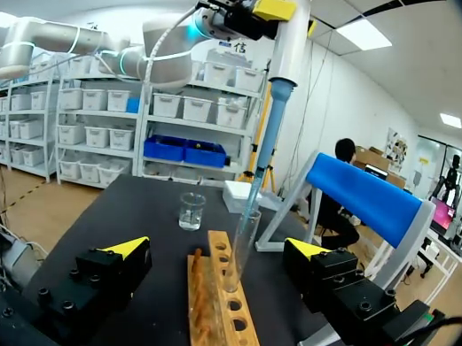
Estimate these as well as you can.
Seen from the camera, the point at (244,80) lies at a depth of 173.9 cm.
A string stretched from the point at (244,80) to the pipette at (289,38) would measure 181.9 cm.
The direct distance between the point at (270,146) and the test tube at (239,251) works out to 11.5 cm.
The estimated depth of the test tube at (239,251) from the camera is 19.1 cm.
